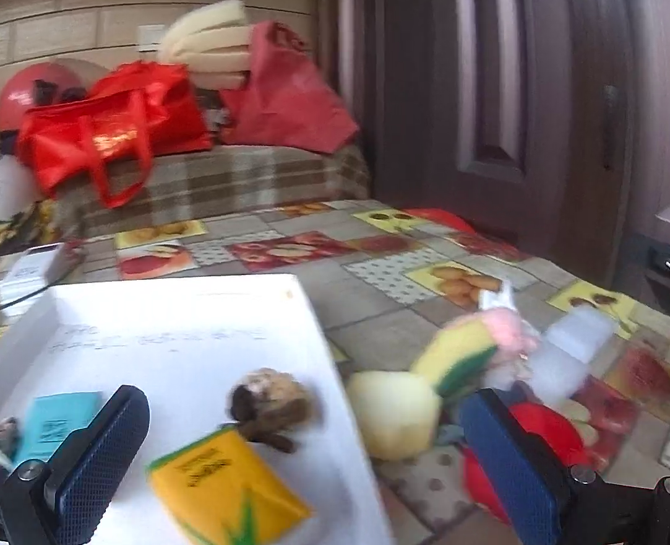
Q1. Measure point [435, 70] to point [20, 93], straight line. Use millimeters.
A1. It comes to 1063 mm.

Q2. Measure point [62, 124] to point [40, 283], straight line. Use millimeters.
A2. It comes to 456 mm.

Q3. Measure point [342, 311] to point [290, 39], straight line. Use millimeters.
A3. It comes to 835 mm.

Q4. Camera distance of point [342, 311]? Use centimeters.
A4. That's 38.1 cm.

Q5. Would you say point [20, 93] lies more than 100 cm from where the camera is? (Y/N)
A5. N

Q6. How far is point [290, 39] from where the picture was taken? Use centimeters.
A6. 87.8 cm from the camera.

